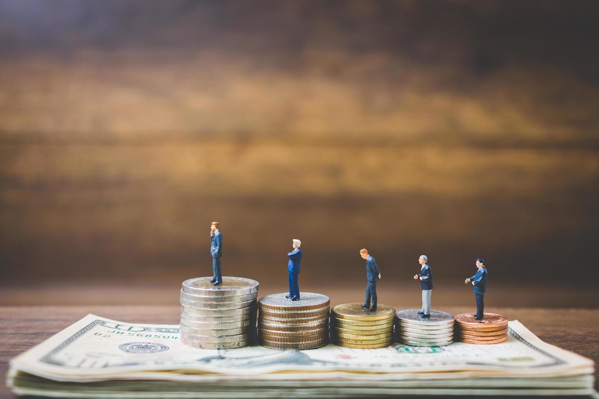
length estimate for the figurine with brown hair @ column 216, row 253 (millimeters) = 22
estimated width of the stack of coins @ column 218, row 313 (millimeters) = 25
the standing figurine in blue suit @ column 294, row 270 range from camera (millimeters) = 269
Euclidean distance the standing figurine in blue suit @ column 294, row 270 to the figurine with brown hair @ column 216, row 253 (millimeters) = 27
the standing figurine in blue suit @ column 294, row 270 width, estimated (millimeters) = 4
